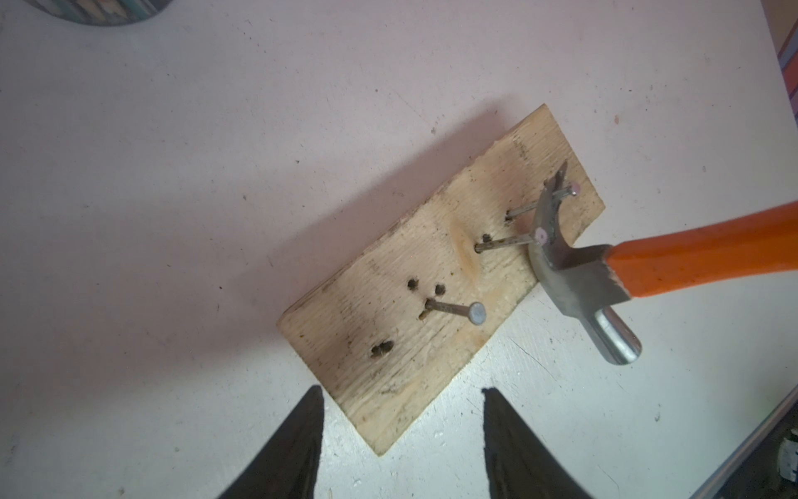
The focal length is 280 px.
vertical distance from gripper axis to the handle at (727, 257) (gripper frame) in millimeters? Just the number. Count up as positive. 33
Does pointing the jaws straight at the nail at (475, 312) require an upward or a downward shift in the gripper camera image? up
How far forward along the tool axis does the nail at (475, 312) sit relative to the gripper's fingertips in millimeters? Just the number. 23
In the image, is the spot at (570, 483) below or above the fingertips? below
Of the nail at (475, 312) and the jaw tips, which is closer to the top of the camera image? the nail at (475, 312)
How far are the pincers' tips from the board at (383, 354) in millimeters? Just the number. 43
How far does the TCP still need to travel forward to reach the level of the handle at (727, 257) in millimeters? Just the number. 36
